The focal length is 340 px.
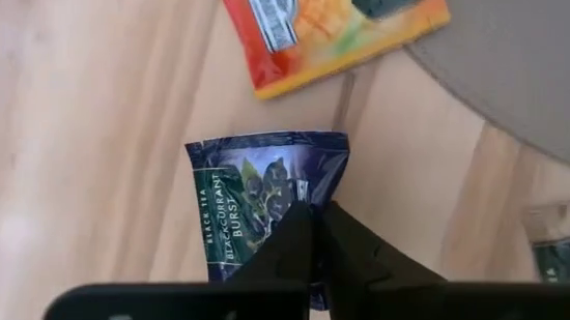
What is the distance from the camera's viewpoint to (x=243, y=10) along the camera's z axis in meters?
0.13

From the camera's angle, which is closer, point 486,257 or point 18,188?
point 486,257

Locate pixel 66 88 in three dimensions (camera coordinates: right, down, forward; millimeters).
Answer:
(-102, -33, 156)

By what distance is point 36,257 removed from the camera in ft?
0.54

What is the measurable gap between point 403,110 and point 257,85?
2.25 inches

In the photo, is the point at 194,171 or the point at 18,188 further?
the point at 18,188

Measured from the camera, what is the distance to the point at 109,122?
152 millimetres

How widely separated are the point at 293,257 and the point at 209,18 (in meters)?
0.11

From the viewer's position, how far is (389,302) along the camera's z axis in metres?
0.05

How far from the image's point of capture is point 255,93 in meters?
0.14

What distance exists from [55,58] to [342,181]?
0.474 feet

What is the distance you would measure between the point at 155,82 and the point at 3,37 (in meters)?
0.09

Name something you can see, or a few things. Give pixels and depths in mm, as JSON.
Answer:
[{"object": "dark blue tea bag", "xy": [265, 204], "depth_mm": 121}]

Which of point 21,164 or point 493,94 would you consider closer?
point 493,94

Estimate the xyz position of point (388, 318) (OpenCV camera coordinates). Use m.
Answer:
(0.016, 0.025, 0.052)

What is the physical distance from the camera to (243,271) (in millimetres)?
63

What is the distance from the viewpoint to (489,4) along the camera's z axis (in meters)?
0.12

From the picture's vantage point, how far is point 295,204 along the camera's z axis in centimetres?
10.2
